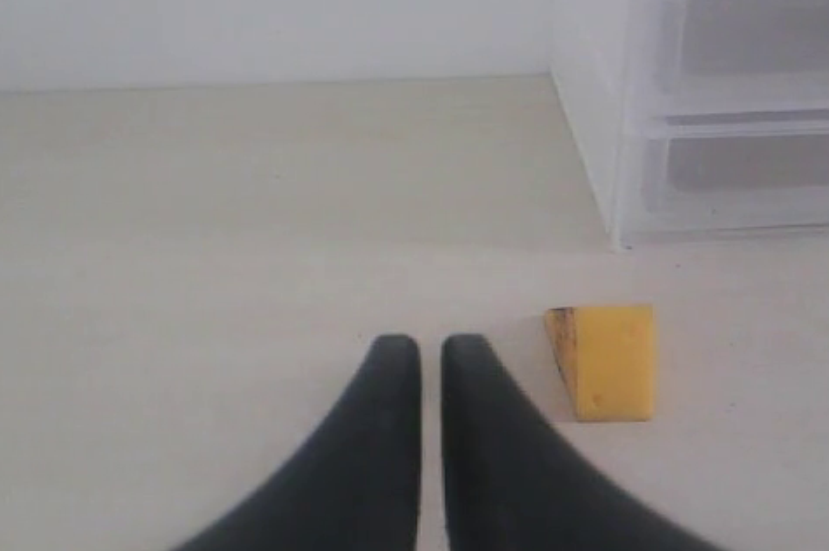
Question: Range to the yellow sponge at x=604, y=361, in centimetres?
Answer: 35.9

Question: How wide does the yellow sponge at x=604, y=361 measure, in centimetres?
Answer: 4.4

